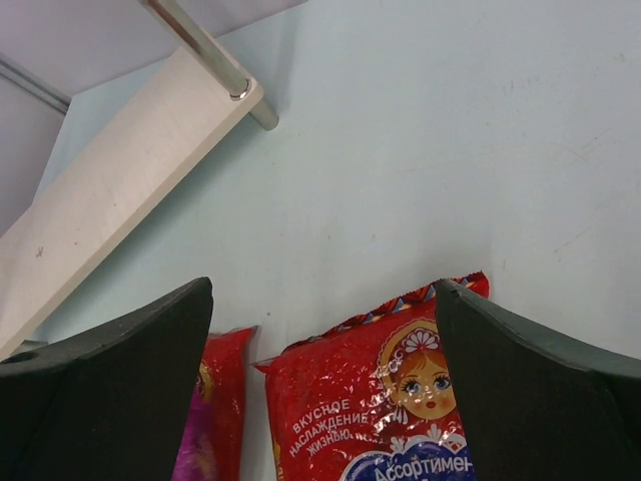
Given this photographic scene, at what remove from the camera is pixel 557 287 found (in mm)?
292

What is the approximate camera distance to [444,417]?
0.257 m

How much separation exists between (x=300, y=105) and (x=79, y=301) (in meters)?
0.418

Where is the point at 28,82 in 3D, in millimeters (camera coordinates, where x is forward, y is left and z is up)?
(761, 583, 315)

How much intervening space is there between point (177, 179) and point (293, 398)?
29.3 cm

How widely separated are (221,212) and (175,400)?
0.390 m

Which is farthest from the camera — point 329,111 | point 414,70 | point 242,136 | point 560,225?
point 242,136

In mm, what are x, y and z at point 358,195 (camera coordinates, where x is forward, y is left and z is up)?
(402, -34, 48)

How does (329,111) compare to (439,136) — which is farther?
(329,111)

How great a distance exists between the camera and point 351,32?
1.611 ft

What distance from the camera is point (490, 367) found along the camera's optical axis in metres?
0.099

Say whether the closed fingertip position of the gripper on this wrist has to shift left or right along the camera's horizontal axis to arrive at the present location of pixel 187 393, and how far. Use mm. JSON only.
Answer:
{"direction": "left", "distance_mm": 42}

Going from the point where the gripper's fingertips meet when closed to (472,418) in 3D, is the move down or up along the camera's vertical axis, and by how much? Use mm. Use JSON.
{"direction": "down", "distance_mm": 33}

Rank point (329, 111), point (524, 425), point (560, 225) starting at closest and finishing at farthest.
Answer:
point (524, 425), point (560, 225), point (329, 111)

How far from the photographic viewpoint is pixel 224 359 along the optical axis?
0.367m

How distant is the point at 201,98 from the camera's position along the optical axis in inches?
18.76

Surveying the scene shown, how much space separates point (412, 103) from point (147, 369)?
0.387 metres

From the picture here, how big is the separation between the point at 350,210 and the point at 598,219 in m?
0.211

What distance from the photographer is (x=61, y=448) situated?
67 millimetres

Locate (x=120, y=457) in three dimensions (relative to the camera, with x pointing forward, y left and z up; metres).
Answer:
(0.084, 0.045, -0.047)

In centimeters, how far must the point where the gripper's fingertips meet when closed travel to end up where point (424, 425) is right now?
16.8

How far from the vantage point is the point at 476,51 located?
397mm

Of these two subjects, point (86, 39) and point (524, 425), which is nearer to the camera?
point (524, 425)

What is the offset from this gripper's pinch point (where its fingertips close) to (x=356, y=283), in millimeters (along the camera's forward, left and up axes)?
(220, -30, -21)

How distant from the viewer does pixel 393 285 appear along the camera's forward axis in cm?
35.2

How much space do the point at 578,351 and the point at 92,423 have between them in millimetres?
97

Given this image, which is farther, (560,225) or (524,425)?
(560,225)
